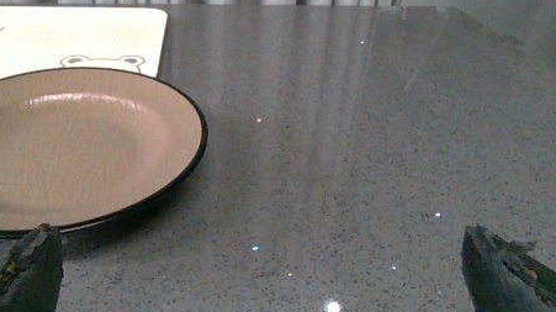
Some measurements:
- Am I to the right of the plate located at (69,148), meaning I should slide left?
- Yes
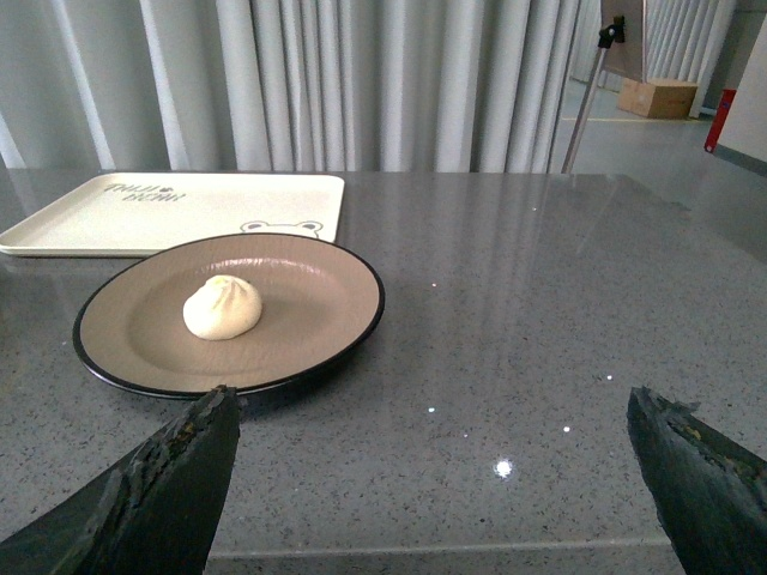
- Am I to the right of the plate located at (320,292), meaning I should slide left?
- Yes
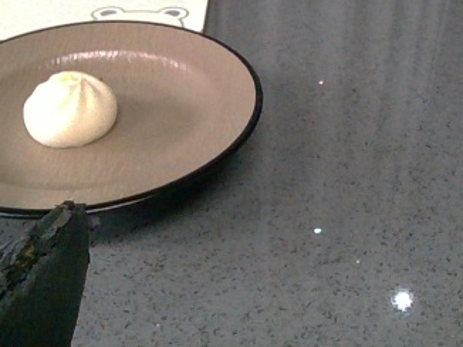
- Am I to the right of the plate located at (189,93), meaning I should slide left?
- Yes
